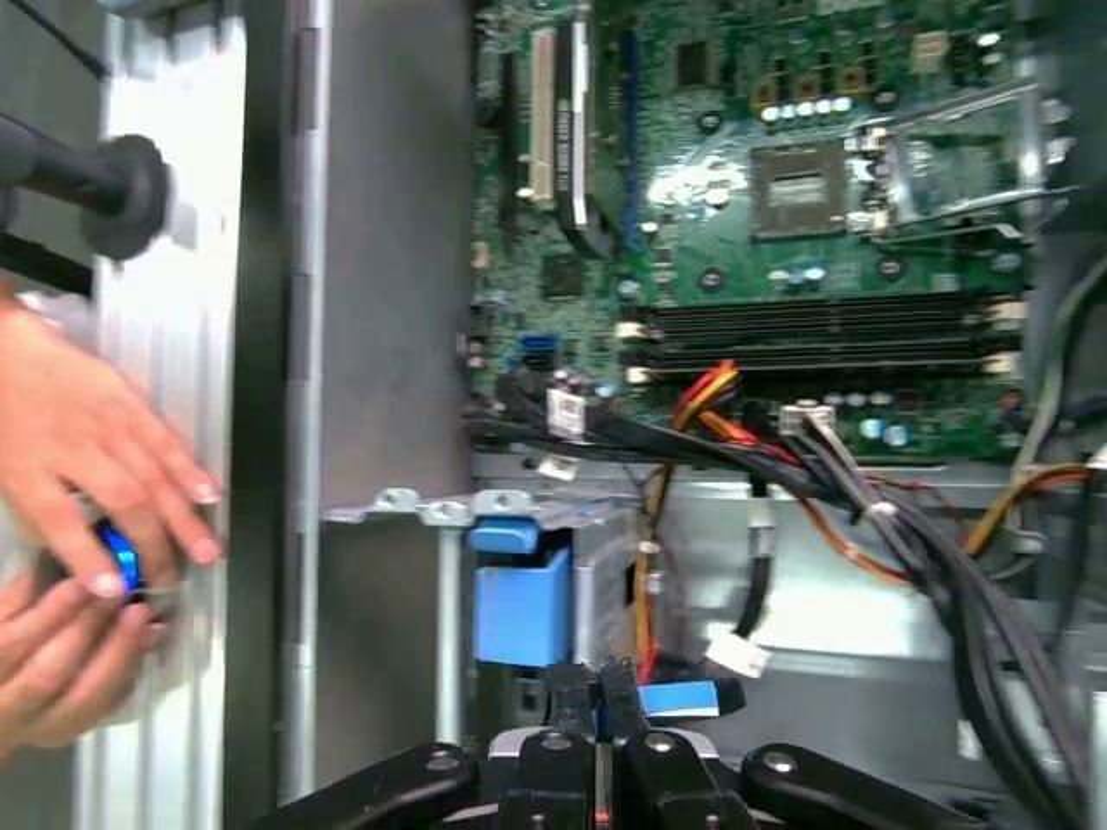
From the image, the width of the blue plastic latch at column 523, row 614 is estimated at 1 inch.
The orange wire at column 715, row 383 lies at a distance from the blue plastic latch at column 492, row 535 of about 4 inches.
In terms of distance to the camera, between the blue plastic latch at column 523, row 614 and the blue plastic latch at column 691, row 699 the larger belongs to the blue plastic latch at column 523, row 614.
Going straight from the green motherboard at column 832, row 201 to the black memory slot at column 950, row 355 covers 3 inches.
